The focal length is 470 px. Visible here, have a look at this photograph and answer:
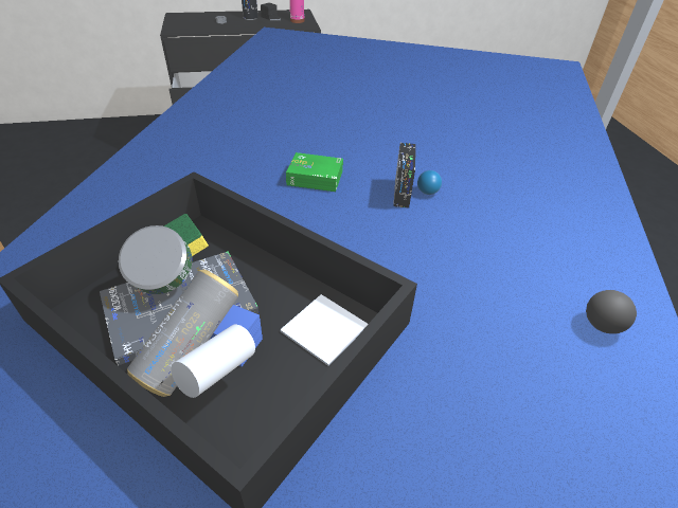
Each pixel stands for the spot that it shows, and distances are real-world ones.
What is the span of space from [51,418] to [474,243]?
0.607 m

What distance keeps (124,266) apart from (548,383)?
0.535 m

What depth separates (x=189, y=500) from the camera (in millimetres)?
449

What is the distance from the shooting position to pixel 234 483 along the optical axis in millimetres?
390

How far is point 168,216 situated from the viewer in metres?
0.715

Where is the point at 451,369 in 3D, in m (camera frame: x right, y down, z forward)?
(0.137, 0.140, 0.567)

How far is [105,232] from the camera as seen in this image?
63.3 centimetres

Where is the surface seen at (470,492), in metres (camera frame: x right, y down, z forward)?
(0.130, 0.236, 0.462)

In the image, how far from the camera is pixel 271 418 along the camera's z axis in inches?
20.09

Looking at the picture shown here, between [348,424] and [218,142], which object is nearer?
[348,424]

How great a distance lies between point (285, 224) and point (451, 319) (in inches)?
10.18

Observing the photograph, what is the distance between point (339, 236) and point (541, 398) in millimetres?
366

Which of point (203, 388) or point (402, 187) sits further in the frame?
point (402, 187)

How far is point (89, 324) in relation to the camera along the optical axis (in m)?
0.598

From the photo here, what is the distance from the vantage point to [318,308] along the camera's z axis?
623 millimetres

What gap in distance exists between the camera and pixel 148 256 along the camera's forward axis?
58.8 centimetres

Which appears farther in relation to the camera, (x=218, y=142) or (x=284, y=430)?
(x=218, y=142)
